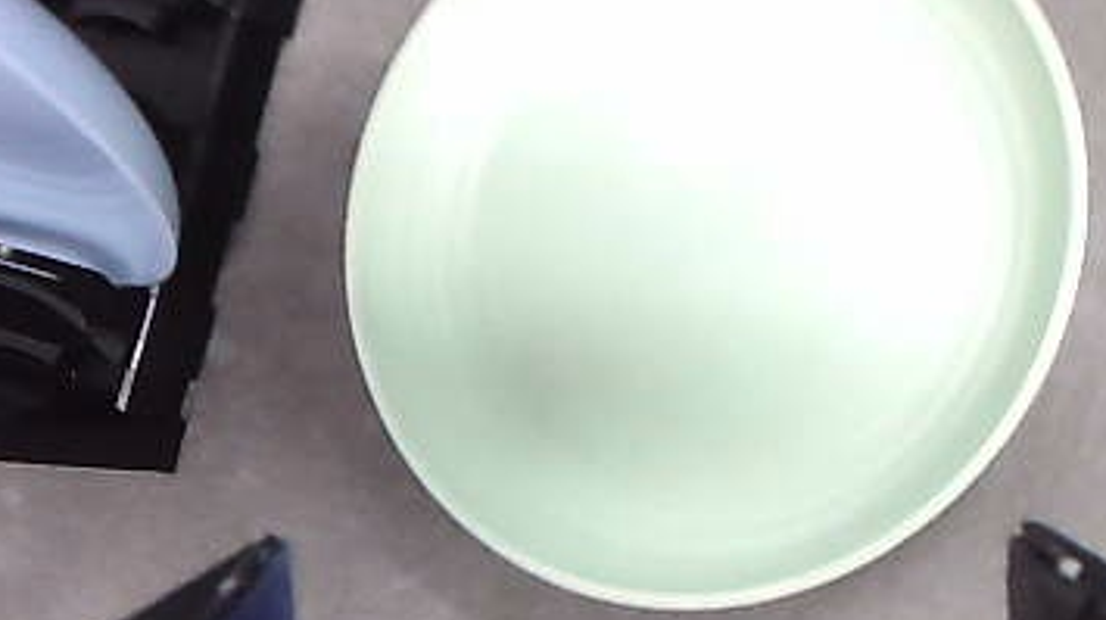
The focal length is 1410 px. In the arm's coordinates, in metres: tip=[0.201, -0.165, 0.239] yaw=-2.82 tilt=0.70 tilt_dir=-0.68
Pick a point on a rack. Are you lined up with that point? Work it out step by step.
Rack: pixel (210, 14)
Where the gripper would land if lowered straight down: (1060, 592)
Gap right in the image ≈ -0.238 m
Gap up in the image ≈ 0.176 m
Image right, in the arm's axes = (cos(yaw), sin(yaw)) = (cos(-2.82), sin(-2.82)) = (-0.949, -0.316)
Image up, in the arm's axes = (-sin(yaw), cos(yaw)) = (0.316, -0.949)
Move = gap right × image right + gap up × image up = -0.238 × (-0.949, -0.316) + 0.176 × (0.316, -0.949) = (0.281, -0.092) m
Goal = tip + move = (0.201, -0.165) + (0.281, -0.092) = (0.482, -0.257) m
Length of the move = √(0.281² + (-0.092)²) = 0.296 m
Lined up (within 0.02 m)? 0.296 ≥ 0.02, so no
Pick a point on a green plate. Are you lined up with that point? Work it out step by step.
Green plate: pixel (715, 219)
Where the gripper would land if lowered straight down: (1060, 592)
Gap right in the image ≈ -0.083 m
Gap up in the image ≈ 0.099 m
Image right, in the arm's axes = (cos(yaw), sin(yaw)) = (cos(-2.82), sin(-2.82)) = (-0.949, -0.316)
Image up, in the arm's axes = (-sin(yaw), cos(yaw)) = (0.316, -0.949)
Move = gap right × image right + gap up × image up = -0.083 × (-0.949, -0.316) + 0.099 × (0.316, -0.949) = (0.110, -0.068) m
Goal = tip + move = (0.201, -0.165) + (0.110, -0.068) = (0.311, -0.233) m
Length of the move = √(0.110² + (-0.068)²) = 0.129 m
Lined up (within 0.02 m)? 0.129 ≥ 0.02, so no
